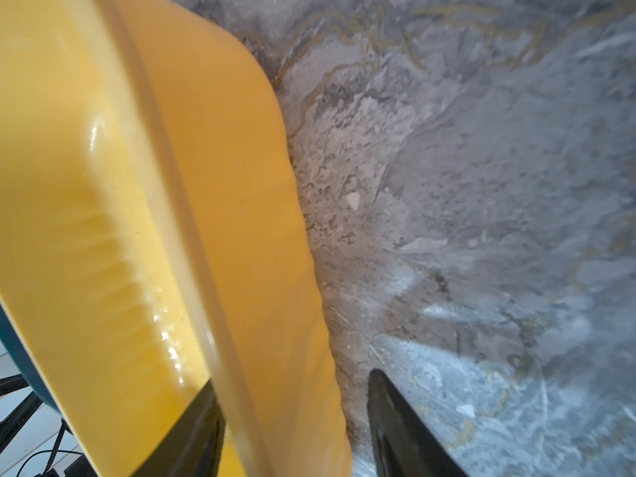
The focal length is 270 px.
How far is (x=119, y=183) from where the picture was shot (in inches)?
5.75

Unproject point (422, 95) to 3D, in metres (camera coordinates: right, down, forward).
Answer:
(0.029, -0.038, 0.077)

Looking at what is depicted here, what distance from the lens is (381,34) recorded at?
77mm

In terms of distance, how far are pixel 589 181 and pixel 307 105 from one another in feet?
0.262

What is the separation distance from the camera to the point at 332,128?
92mm

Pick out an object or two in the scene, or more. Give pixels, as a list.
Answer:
- yellow tray (165, 165)

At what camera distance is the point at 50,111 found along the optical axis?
11.9 cm

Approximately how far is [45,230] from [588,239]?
0.726 feet

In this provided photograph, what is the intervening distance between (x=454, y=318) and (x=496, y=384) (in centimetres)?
2.6

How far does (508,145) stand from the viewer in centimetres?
7.2

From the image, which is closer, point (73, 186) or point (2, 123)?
point (2, 123)

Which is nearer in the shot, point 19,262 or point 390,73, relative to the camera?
point 390,73

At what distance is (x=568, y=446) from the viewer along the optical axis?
0.092 m

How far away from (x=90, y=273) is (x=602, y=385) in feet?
0.740

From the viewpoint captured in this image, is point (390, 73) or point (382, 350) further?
point (382, 350)

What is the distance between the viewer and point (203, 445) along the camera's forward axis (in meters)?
0.070

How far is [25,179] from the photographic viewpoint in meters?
0.124

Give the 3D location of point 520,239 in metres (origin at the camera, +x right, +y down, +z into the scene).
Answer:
(0.056, 0.000, 0.078)
